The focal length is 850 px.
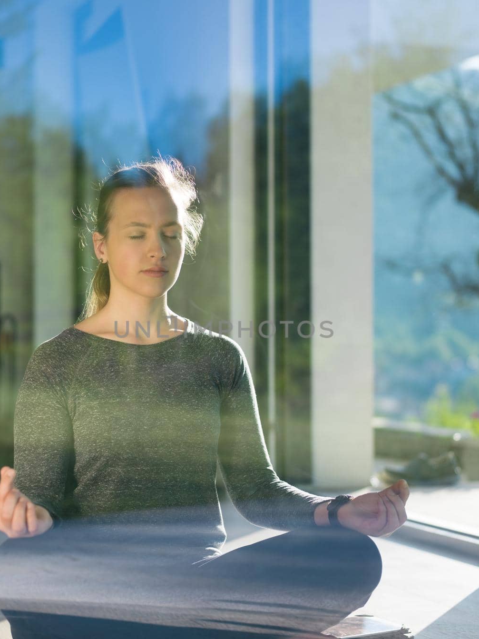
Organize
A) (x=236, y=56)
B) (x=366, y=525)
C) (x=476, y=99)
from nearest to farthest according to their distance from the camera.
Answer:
1. (x=366, y=525)
2. (x=476, y=99)
3. (x=236, y=56)

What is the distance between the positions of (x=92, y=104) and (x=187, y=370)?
1.54 meters

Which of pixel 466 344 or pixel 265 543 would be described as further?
pixel 466 344

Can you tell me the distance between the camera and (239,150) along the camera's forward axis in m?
2.98

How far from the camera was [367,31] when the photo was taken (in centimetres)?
276

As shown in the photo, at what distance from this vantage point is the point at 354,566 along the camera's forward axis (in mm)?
1252

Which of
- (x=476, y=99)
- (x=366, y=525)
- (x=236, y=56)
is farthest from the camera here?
(x=236, y=56)

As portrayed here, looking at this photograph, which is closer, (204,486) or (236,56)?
(204,486)

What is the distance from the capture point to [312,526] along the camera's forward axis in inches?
49.1

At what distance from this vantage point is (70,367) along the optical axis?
128cm

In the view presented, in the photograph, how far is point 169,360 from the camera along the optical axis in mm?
1333

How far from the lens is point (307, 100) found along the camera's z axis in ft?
9.77

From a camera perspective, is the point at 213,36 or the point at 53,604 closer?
the point at 53,604

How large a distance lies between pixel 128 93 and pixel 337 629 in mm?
1771

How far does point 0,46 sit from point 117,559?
1696 millimetres

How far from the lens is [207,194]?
2.80m

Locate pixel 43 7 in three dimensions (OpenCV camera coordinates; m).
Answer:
(-0.58, -0.93, 2.52)

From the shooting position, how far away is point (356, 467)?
2.86m

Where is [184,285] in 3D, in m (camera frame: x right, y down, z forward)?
(-0.16, -0.10, 2.45)

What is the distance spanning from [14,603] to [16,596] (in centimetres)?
1

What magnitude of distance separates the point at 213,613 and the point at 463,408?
6.10ft

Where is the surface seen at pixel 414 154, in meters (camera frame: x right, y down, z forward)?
(0.56, -0.53, 2.73)

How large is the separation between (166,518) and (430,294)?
66.4 inches
